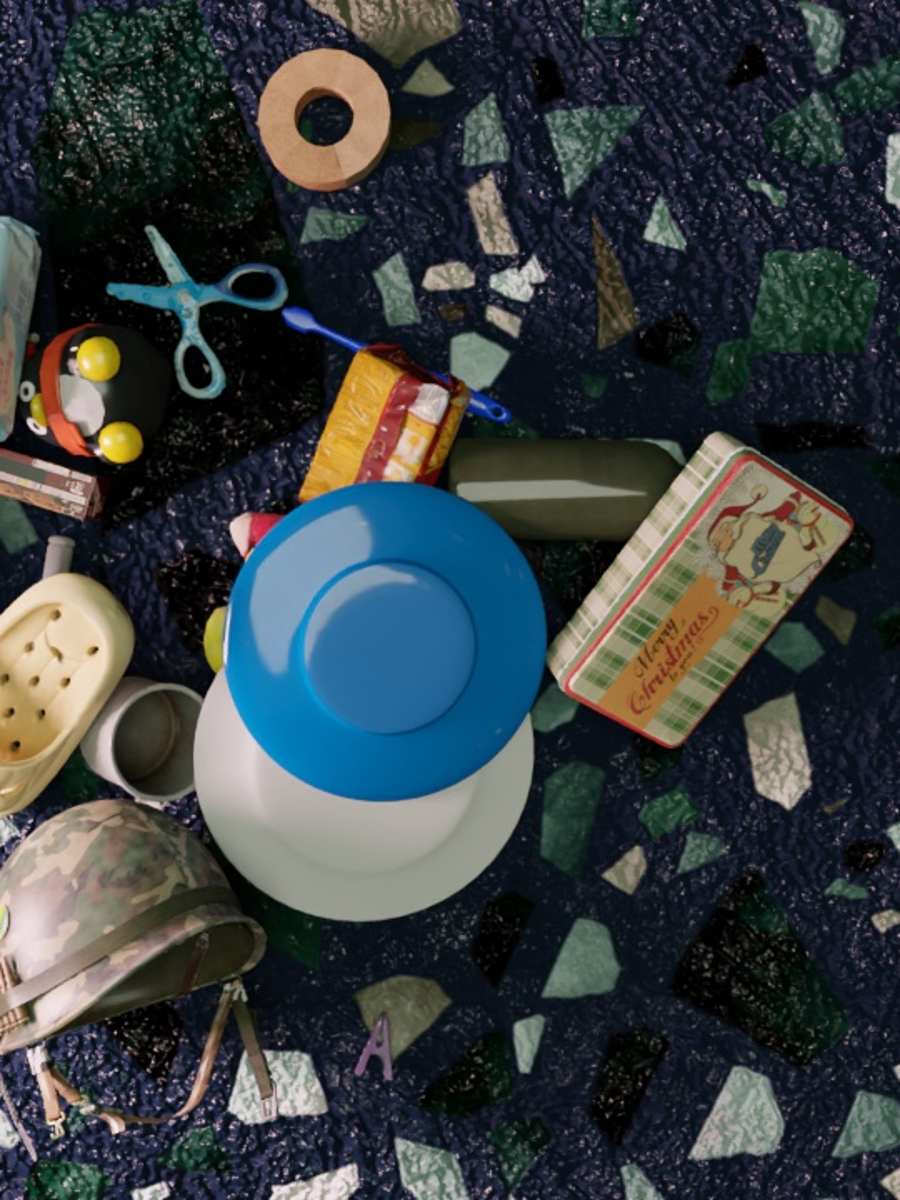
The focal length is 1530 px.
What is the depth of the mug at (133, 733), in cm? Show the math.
Endpoints: (140, 677), (140, 802)
Actual size ≈ 9.1 cm
Apparent size = 802 - 677 = 125 px
Depth = focal length * actual size / apparent size = 1530 * 9.1 / 125 = 111.4 cm
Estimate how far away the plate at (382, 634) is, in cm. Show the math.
Endpoints: (225, 642), (546, 642)
Actual size ≈ 21.9 cm
Apparent size = 546 - 225 = 321 px
Depth = focal length * actual size / apparent size = 1530 * 21.9 / 321 = 104.4 cm
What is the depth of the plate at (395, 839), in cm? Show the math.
Endpoints: (194, 788), (530, 788)
Actual size ≈ 23.7 cm
Apparent size = 530 - 194 = 336 px
Depth = focal length * actual size / apparent size = 1530 * 23.7 / 336 = 107.9 cm
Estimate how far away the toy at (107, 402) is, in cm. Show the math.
Endpoints: (22, 388), (172, 388)
Actual size ≈ 10.8 cm
Apparent size = 172 - 22 = 150 px
Depth = focal length * actual size / apparent size = 1530 * 10.8 / 150 = 110.2 cm
